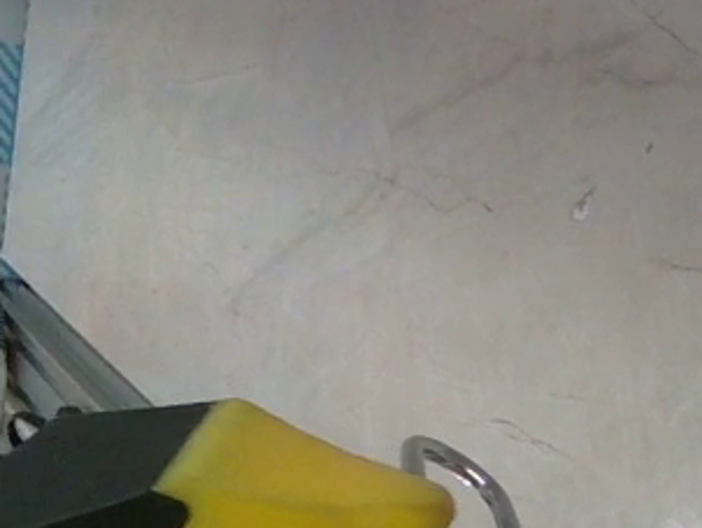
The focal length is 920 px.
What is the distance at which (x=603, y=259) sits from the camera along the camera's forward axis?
0.25m

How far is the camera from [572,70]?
0.871ft

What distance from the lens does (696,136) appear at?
22.9 cm

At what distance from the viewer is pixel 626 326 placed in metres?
0.24

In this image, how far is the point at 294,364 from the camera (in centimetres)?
37.6

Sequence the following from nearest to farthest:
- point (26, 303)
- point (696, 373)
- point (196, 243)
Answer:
point (696, 373), point (196, 243), point (26, 303)

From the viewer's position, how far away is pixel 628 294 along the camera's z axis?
24.3 cm

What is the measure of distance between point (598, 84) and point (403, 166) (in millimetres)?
87

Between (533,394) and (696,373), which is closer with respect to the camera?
(696,373)

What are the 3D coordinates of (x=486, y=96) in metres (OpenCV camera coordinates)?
(0.044, -0.053, 0.294)

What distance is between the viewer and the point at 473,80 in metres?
0.30

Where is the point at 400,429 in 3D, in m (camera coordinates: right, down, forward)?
(0.018, 0.058, 0.319)

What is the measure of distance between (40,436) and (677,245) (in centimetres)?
16.2

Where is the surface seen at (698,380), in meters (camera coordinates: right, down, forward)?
(0.089, 0.029, 0.223)

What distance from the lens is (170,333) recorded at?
1.539 ft

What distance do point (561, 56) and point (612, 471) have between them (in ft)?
0.40

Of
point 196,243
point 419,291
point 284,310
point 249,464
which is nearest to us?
point 249,464

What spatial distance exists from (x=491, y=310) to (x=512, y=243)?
0.02 meters

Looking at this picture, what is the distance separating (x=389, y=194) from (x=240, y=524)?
23.3 cm

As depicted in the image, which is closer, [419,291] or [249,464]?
[249,464]

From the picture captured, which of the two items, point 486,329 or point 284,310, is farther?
point 284,310

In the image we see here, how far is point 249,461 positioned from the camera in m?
0.12

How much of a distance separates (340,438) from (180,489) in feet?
0.81
